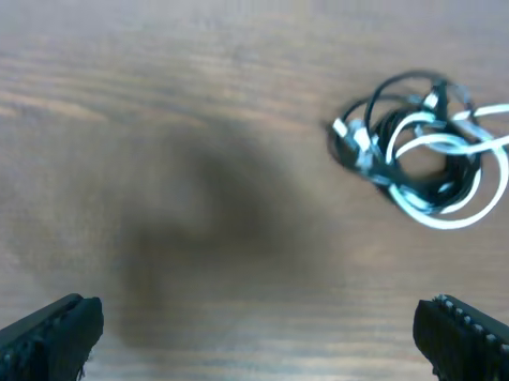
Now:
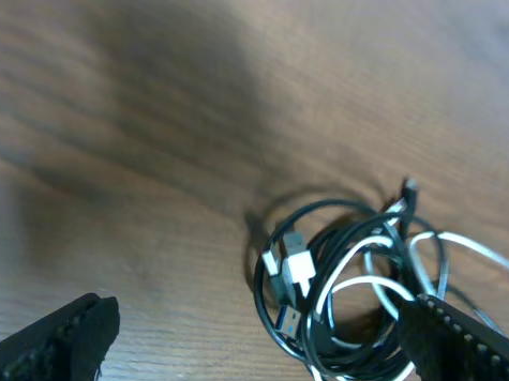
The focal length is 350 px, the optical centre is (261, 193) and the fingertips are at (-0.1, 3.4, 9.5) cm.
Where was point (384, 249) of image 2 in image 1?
[427, 119]
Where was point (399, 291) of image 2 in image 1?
[453, 141]
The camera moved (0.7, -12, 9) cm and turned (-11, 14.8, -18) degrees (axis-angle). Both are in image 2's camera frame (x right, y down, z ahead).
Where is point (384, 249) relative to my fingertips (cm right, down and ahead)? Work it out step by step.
Match in image 1: (427, 119)
Lens distortion: small
Without the rotation = (427, 119) rotated by (11, -14.8, 18) degrees = (356, 96)
Parallax in y = 96 - 249 = -153 px
Pixels from centre = 96 - 193 = -97 px
Depth = (focal length * move down - pixels from centre * move ahead) / parallax = (350 * (-12) - (-97) * 9) / (-153) = (-4200 - (-873)) / (-153) = -3327 / (-153) = 21.7 cm
Right of the camera = (x - centre x) * depth / focal length = (384 - 261) * 21.7 / 350 = 7.6 cm
Down from the camera = (y - centre y) * depth / focal length = (249 - 193) * 21.7 / 350 = 3.5 cm
From the fingertips = (right, down, depth) - fingertips = (7.6, 3.5, 21.7) - (-0.1, 3.4, 9.5) = (7.7, 0.1, 12.2) cm
Would the fingertips close on that exact spot? no
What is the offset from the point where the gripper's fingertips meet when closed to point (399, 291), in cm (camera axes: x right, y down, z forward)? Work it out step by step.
Match in image 1: (453, 141)
Lens distortion: small
Without the rotation = (453, 141) rotated by (11, -14.8, 18) degrees = (369, 125)
Parallax in y = 125 - 291 = -166 px
Pixels from centre = 125 - 193 = -68 px
Depth = (focal length * move down - pixels from centre * move ahead) / parallax = (350 * (-12) - (-68) * 9) / (-166) = (-4200 - (-612)) / (-166) = -3588 / (-166) = 21.6 cm
Right of the camera: about 8.6 cm
Down from the camera: about 6.2 cm
From the fingertips = (right, down, depth) - fingertips = (8.6, 6.2, 21.6) - (-0.1, 3.4, 9.5) = (8.7, 2.8, 12.1) cm
Would the fingertips close on that exact spot? no
